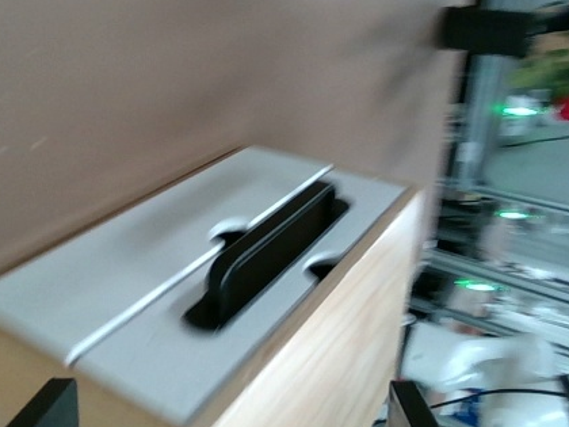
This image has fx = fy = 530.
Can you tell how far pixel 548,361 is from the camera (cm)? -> approx. 90.0 centimetres
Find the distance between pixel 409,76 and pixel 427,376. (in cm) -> approx. 58.9 centimetres
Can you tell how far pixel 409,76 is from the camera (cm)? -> approx. 108.9 centimetres
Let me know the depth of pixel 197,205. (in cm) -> approx. 45.7 centimetres
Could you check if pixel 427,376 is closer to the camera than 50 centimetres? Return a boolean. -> false
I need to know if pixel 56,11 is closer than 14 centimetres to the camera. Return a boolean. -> false
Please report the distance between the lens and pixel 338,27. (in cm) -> approx. 73.7 centimetres
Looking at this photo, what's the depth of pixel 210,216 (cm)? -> approx. 43.9 centimetres
